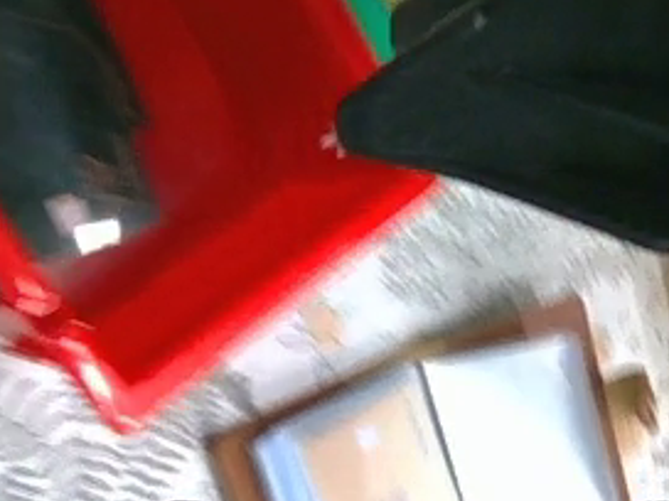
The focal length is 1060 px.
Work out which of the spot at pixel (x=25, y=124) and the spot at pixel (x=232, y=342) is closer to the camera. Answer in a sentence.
The spot at pixel (x=232, y=342) is nearer the lens.
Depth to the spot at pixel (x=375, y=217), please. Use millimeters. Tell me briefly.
Somewhere near 302 mm.
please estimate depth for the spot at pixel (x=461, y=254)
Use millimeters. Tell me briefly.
414 mm or so.
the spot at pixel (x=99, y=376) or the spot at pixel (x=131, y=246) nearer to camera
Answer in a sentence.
That would be the spot at pixel (x=99, y=376).
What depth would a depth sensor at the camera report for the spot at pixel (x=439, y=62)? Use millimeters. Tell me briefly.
About 213 mm.
